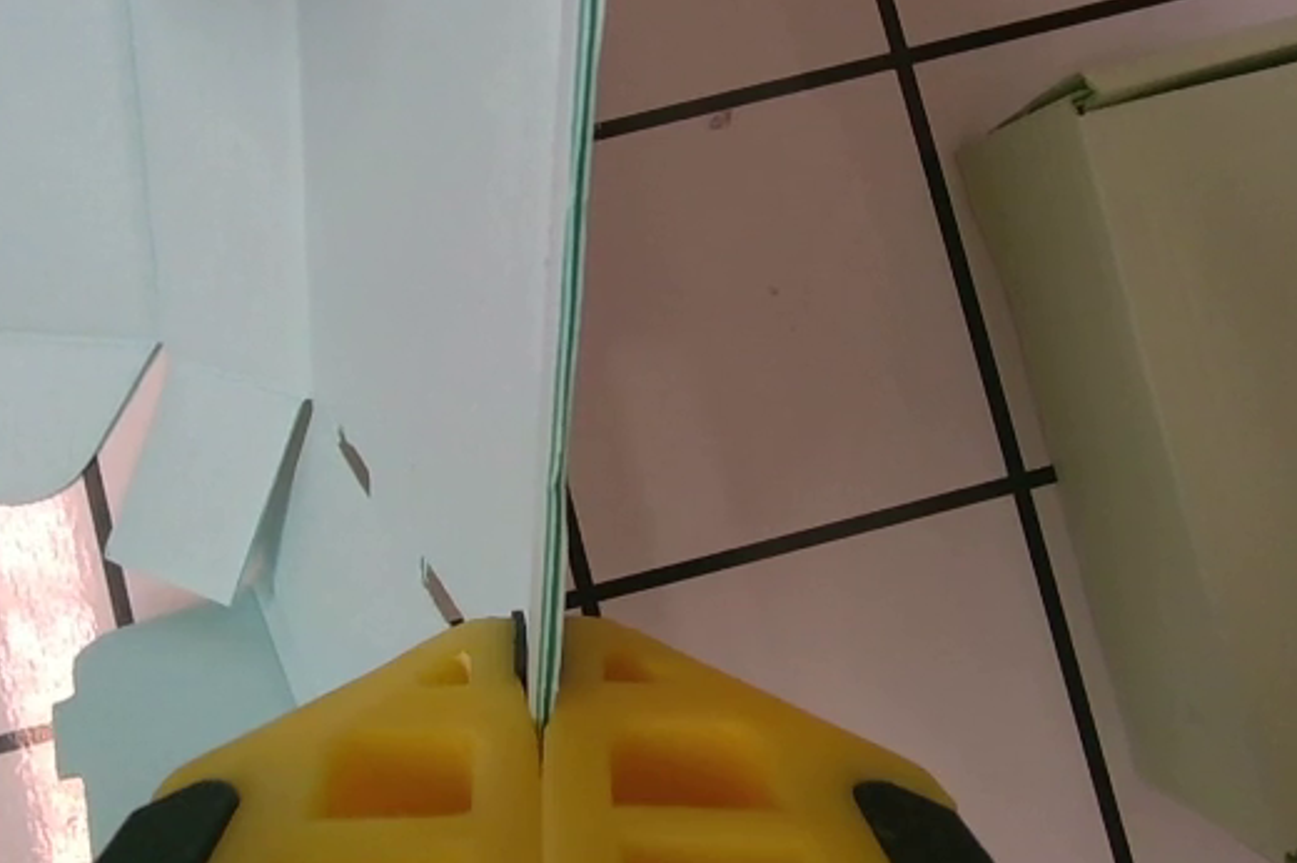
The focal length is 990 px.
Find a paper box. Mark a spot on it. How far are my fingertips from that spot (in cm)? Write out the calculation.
Where the fingertips would meet: pixel (542, 683), depth ≈ 9.3 cm
Paper box: pixel (1146, 203), depth ≈ 18.3 cm
Ahead = object depth - fingertip depth = 18.3 - 9.3 = 9.0 cm
Right of the fingertips ≈ 11.5 cm
Down from the fingertips ≈ -5.6 cm
Straight-line distance = √(ahead² + right² + down²) = √(9.0² + 11.5² + (-5.6)²) = 15.6 cm
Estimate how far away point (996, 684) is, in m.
0.216
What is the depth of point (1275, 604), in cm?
17.8
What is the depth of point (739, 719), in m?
0.070
